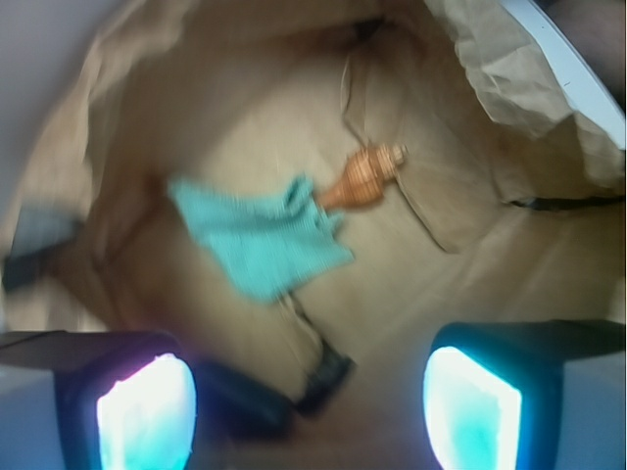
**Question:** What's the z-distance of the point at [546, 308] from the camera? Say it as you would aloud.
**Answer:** fourteen centimetres

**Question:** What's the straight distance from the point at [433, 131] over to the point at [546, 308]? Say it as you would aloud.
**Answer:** thirteen centimetres

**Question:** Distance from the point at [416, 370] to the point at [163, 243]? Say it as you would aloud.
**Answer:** nineteen centimetres

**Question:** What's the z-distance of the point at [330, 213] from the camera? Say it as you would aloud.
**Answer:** twenty centimetres

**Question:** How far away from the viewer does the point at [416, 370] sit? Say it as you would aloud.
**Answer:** twenty-one centimetres

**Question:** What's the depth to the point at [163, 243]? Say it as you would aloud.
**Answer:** twenty-two centimetres

